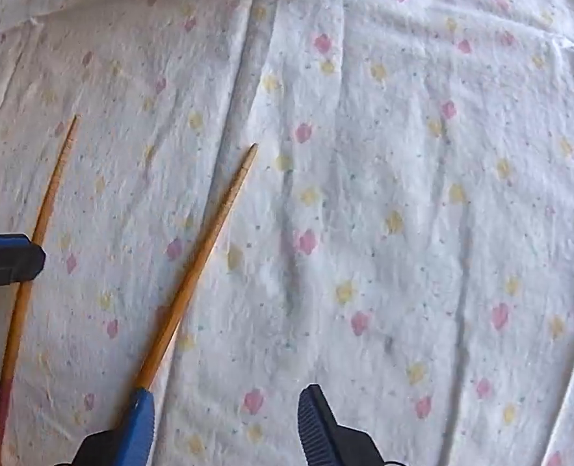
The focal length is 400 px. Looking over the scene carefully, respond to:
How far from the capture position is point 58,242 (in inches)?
7.40

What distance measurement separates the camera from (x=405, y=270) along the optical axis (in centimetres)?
15.7

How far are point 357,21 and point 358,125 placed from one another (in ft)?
0.20

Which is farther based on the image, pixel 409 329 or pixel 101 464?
pixel 409 329

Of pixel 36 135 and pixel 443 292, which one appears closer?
pixel 443 292

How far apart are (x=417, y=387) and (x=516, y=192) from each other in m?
0.09

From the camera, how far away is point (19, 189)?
201 millimetres

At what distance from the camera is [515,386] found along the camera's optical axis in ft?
0.46

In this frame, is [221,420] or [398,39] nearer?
[221,420]

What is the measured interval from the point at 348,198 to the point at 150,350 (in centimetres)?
10.8

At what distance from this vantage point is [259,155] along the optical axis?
0.18 m

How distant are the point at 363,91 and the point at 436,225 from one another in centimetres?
6.8

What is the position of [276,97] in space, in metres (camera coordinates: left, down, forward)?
(0.003, -0.063, 0.180)

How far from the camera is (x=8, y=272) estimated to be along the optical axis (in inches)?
5.59

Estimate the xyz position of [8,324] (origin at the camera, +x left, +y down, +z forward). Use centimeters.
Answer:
(15.8, 4.8, 18.4)

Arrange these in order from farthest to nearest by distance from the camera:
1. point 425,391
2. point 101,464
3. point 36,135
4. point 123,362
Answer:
point 36,135 > point 123,362 > point 425,391 > point 101,464

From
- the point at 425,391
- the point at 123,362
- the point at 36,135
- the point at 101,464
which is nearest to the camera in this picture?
the point at 101,464

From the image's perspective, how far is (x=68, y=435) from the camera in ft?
0.54

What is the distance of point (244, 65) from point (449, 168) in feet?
0.35

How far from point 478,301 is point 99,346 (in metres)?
0.17

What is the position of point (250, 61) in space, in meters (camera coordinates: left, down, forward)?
(0.015, -0.086, 0.186)

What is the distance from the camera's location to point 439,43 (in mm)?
174

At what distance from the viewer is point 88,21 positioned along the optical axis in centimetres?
21.9
